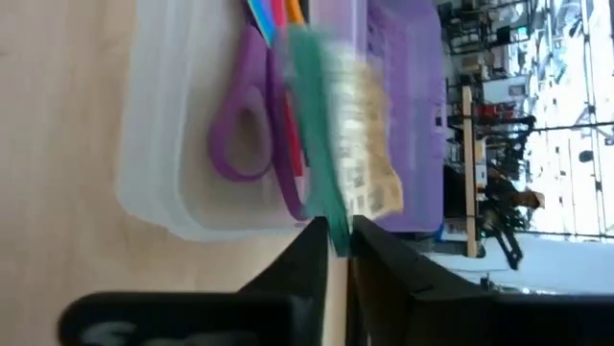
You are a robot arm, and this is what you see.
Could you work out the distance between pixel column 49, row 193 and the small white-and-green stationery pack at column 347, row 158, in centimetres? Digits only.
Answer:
9.1
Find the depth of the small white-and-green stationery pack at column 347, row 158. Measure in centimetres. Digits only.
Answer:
11.0
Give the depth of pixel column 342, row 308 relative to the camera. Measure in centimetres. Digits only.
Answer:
25.4
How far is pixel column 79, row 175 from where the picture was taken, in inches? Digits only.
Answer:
3.7
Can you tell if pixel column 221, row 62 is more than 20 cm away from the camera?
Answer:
no
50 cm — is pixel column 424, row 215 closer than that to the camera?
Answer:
yes
